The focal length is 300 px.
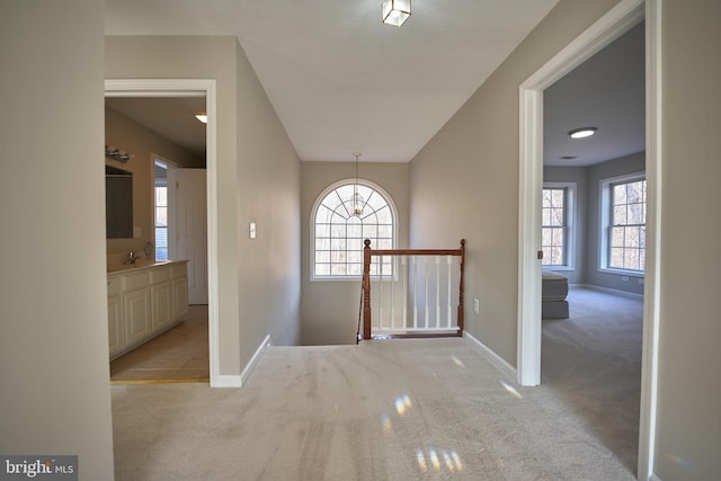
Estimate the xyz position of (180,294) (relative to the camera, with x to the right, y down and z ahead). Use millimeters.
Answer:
(-2242, 675, 3754)

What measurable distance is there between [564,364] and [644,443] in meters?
1.37

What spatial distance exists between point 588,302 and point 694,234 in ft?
15.7

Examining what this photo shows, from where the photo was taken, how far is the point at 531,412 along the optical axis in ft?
6.01

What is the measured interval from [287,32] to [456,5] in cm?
110

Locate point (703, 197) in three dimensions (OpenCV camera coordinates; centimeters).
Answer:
(125, -16, 110)

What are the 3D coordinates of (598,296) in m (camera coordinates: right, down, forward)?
(4.38, 1.03, 5.53)

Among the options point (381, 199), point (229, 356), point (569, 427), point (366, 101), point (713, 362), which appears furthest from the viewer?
point (381, 199)

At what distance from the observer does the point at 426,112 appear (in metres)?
3.40

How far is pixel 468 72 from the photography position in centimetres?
254

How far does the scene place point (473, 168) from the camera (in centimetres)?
294

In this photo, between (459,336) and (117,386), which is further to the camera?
(459,336)

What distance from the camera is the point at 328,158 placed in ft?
18.7

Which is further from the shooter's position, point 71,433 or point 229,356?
point 229,356

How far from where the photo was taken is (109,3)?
181 cm

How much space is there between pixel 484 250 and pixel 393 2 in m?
2.01

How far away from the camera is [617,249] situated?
236 inches

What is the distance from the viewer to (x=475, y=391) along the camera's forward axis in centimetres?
208

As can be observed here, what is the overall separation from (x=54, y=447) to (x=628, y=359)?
3.72m

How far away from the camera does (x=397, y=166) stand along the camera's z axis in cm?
608

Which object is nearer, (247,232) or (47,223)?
(47,223)

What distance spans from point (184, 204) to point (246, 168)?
10.0ft

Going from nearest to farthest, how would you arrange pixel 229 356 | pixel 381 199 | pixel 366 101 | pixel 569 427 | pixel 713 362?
pixel 713 362, pixel 569 427, pixel 229 356, pixel 366 101, pixel 381 199
